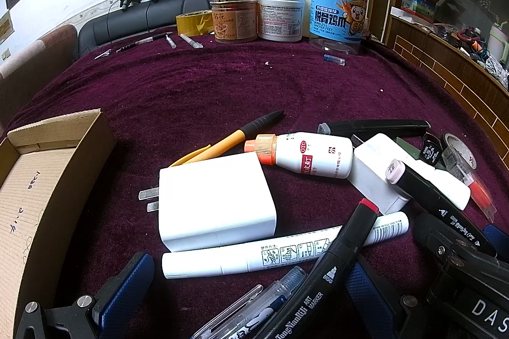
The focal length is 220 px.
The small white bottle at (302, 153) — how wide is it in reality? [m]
0.026

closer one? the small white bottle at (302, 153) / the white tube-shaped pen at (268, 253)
white tube-shaped pen

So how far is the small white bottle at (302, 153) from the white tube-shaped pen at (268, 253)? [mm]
63

